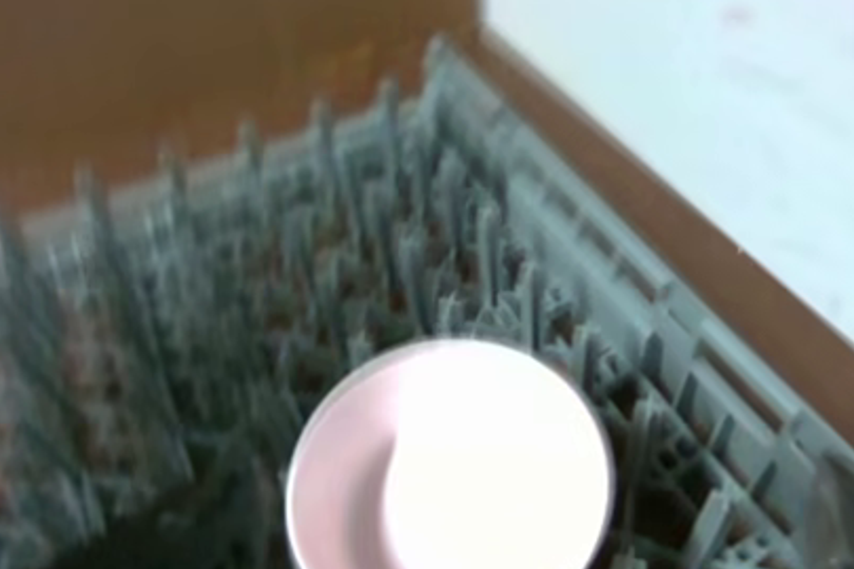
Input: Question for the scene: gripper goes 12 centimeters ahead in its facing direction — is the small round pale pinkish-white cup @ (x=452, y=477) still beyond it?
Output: Yes.
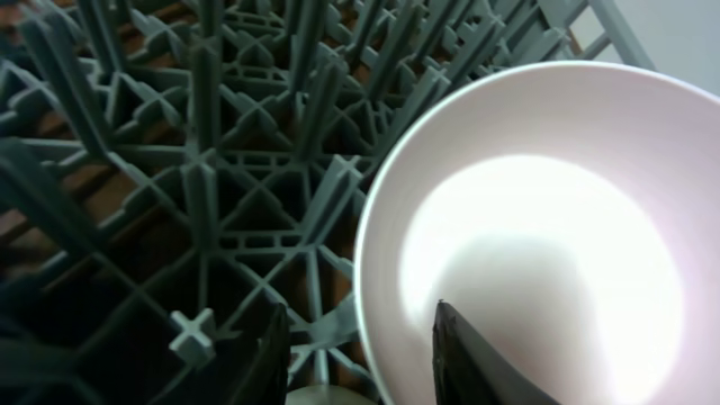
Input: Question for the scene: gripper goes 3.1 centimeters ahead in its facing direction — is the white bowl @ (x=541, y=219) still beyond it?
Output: Yes.
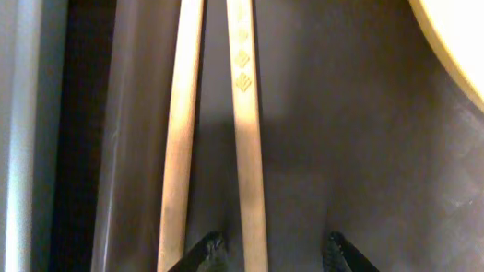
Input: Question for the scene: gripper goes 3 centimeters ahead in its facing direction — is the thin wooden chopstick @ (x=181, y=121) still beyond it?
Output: No.
